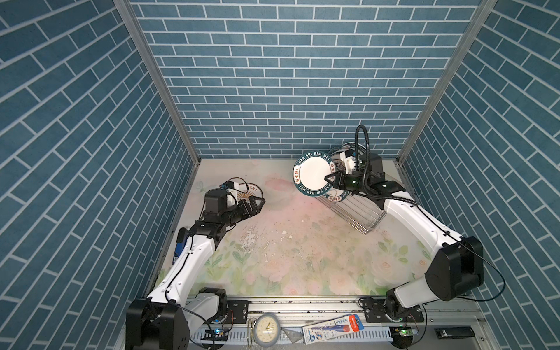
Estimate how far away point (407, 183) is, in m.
1.194
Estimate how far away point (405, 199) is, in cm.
54.2
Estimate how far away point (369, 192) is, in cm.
61.8
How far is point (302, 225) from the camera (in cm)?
97.4
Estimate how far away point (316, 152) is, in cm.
84.0
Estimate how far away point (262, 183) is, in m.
1.122
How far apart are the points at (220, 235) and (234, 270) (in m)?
0.314
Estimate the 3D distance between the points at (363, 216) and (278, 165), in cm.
53.1
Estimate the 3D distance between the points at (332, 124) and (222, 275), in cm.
84.8
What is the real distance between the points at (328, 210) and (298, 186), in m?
0.232
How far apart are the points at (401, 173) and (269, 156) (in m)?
0.761
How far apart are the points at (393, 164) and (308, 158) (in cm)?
63.9
